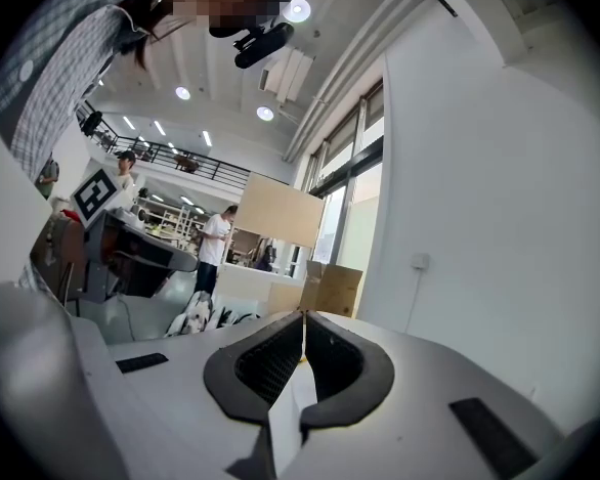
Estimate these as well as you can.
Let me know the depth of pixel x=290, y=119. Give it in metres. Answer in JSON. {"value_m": 4.04}
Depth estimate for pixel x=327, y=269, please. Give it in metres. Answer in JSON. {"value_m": 1.02}
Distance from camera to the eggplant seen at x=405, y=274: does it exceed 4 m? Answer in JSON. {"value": null}
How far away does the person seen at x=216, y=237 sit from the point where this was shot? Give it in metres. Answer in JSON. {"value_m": 1.86}
